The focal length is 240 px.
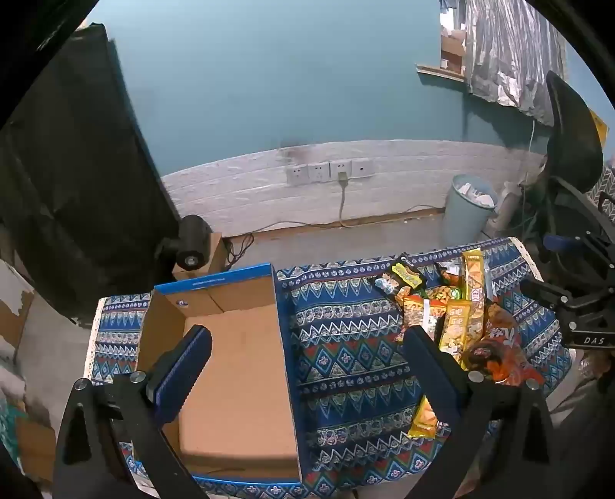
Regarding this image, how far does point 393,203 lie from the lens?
3.336 ft

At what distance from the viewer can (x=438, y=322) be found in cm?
32.1

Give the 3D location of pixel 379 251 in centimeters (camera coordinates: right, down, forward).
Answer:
(31.6, -3.3, 97.5)

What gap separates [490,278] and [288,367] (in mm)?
385

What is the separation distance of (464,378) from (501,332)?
32.4 cm

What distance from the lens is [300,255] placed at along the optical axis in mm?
1002

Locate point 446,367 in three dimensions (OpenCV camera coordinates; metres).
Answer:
(0.052, 0.040, 0.069)

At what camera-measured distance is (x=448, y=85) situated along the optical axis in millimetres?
582

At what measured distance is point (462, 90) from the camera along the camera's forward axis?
58.7 cm

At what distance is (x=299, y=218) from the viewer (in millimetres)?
1029

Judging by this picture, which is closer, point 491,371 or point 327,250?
point 491,371

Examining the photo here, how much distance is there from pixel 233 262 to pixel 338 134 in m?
0.677

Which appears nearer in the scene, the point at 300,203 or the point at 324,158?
the point at 324,158

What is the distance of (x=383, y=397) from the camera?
0.300m

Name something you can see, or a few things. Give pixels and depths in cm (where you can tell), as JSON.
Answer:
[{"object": "empty blue cardboard box", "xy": [245, 365], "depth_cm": 36.3}, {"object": "cable", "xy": [343, 194]}, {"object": "patterned blue tablecloth", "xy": [346, 346], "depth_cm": 35.8}, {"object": "black office chair", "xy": [572, 161]}]

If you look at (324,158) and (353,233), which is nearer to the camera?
(324,158)

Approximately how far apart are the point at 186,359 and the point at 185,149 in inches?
34.01

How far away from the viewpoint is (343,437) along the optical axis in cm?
25.5
